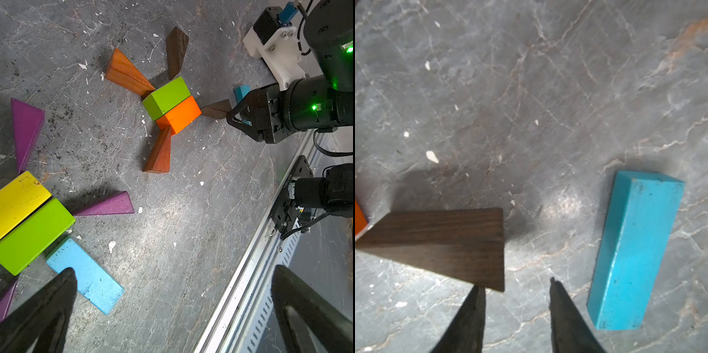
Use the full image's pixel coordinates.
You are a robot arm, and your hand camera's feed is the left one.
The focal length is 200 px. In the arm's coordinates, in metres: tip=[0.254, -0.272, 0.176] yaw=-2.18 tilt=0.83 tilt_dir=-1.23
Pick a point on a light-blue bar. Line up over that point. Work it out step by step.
Light-blue bar: pixel (88, 278)
Spot straight below the gripper: (100, 237)
Error right in the picture ≈ -0.013 m
Error up in the picture ≈ -0.035 m
Picture right, in the arm's axes = (cos(yaw), sin(yaw)) = (cos(-2.18), sin(-2.18)) = (-0.572, -0.820)
Picture up, in the arm's axes = (-sin(yaw), cos(yaw)) = (0.820, -0.572)
Move = error right * picture right + error up * picture up = -0.013 * (-0.572, -0.820) + (-0.035) * (0.820, -0.572) = (-0.021, 0.031) m
New position = tip + move = (0.254, -0.272) + (-0.021, 0.031) = (0.233, -0.241) m
Length of the move = sqrt((-0.021)^2 + 0.031^2) = 0.037 m
Lined up already (within 0.02 m)? 0.037 >= 0.02, so no
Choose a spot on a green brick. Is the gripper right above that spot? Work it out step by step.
Green brick: pixel (31, 237)
Spot straight below the gripper: (100, 237)
Error right in the picture ≈ -0.065 m
Error up in the picture ≈ 0.009 m
Picture right, in the arm's axes = (cos(yaw), sin(yaw)) = (cos(-2.18), sin(-2.18)) = (-0.572, -0.820)
Picture up, in the arm's axes = (-sin(yaw), cos(yaw)) = (0.820, -0.572)
Move = error right * picture right + error up * picture up = -0.065 * (-0.572, -0.820) + 0.009 * (0.820, -0.572) = (0.045, 0.048) m
New position = tip + move = (0.254, -0.272) + (0.045, 0.048) = (0.299, -0.224) m
Length of the move = sqrt(0.045^2 + 0.048^2) = 0.066 m
Lined up (within 0.02 m)? 0.066 >= 0.02, so no
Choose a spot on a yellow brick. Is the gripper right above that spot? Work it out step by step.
Yellow brick: pixel (2, 210)
Spot straight below the gripper: (100, 237)
Error right in the picture ≈ -0.086 m
Error up in the picture ≈ 0.031 m
Picture right, in the arm's axes = (cos(yaw), sin(yaw)) = (cos(-2.18), sin(-2.18)) = (-0.572, -0.820)
Picture up, in the arm's axes = (-sin(yaw), cos(yaw)) = (0.820, -0.572)
Move = error right * picture right + error up * picture up = -0.086 * (-0.572, -0.820) + 0.031 * (0.820, -0.572) = (0.075, 0.053) m
New position = tip + move = (0.254, -0.272) + (0.075, 0.053) = (0.329, -0.219) m
Length of the move = sqrt(0.075^2 + 0.053^2) = 0.092 m
Lined up (within 0.02 m)? 0.092 >= 0.02, so no
